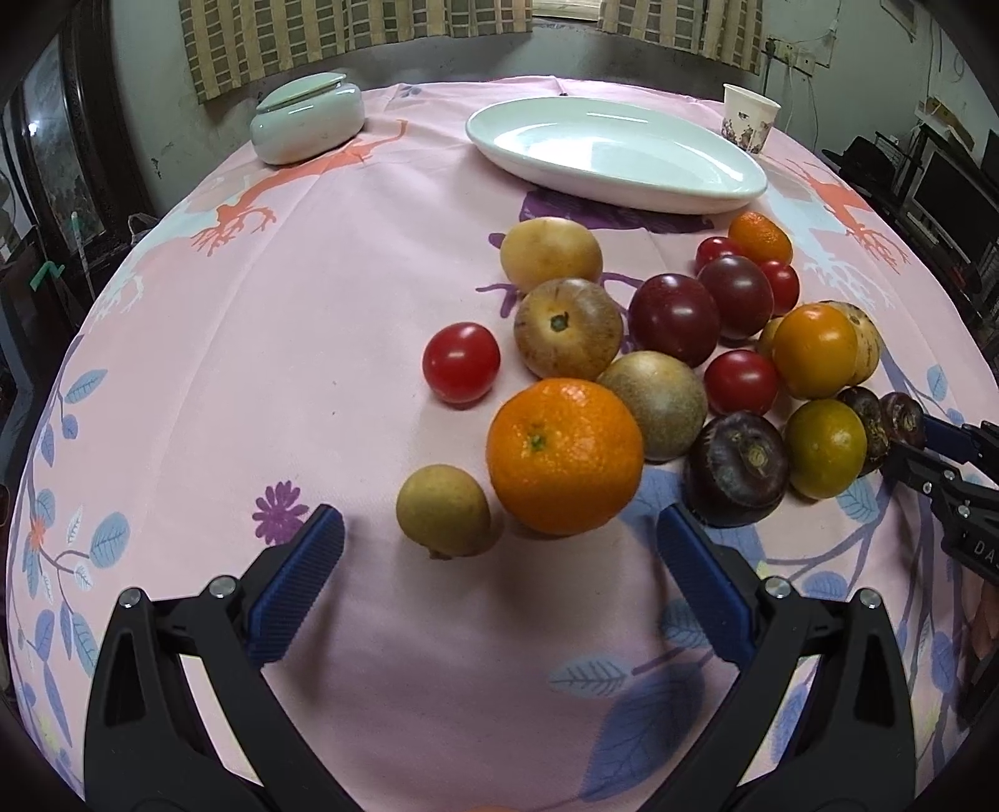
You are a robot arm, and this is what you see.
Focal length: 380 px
Which direction in the image, down or up, should the small tan round fruit near x=542, y=249 be moved toward the large round orange near x=563, y=446?
[A] down
[B] up
[A]
The large round orange near x=563, y=446 is the goal; which way does the white plate near x=615, y=153 move relative to the camera: farther or closer?
[A] closer
[B] farther
[A]
Would the large round orange near x=563, y=446 be narrow enough to fit between fingers spread 30 mm apart?
[A] Yes
[B] No
[B]
Does sliding the small tan round fruit near x=542, y=249 across to the white plate near x=615, y=153 bring it closer to the camera or take it farther from the camera?
[A] closer
[B] farther
[B]
Which vertical direction in the frame gets the large round orange near x=563, y=446 over to the white plate near x=615, y=153?
[A] up
[B] down
[A]
